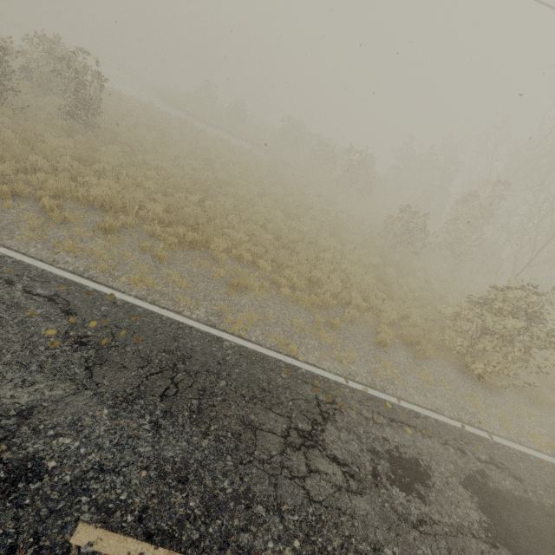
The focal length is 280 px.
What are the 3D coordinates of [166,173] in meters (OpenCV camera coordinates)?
(-4.83, -4.53, 12.04)

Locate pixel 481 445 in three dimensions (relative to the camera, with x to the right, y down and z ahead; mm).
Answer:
(4775, 3923, 6488)

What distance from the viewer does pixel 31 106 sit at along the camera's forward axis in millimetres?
13242

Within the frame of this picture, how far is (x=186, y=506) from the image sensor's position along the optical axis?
3619 mm

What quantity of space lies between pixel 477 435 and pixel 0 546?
8.65 meters

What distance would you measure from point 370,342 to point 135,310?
21.1 ft

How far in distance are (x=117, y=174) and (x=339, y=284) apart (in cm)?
973

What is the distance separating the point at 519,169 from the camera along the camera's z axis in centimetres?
1988

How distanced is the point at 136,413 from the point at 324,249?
10.1 m

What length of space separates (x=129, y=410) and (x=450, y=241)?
1833cm

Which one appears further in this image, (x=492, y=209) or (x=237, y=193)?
(x=492, y=209)

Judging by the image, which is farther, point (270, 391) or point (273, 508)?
point (270, 391)

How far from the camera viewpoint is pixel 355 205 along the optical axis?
20.8 metres

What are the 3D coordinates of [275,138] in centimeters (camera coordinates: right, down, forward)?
(-24, -1527, 3044)

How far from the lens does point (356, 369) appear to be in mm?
7184

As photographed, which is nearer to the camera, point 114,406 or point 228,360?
point 114,406

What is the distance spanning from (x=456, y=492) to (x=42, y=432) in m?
6.95

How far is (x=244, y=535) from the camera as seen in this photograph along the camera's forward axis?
3.60 meters

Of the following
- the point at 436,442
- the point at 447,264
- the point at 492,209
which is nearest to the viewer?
the point at 436,442

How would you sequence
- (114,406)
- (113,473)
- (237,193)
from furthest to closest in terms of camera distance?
(237,193), (114,406), (113,473)

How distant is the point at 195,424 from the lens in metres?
4.47

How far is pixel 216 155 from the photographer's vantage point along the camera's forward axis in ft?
56.2
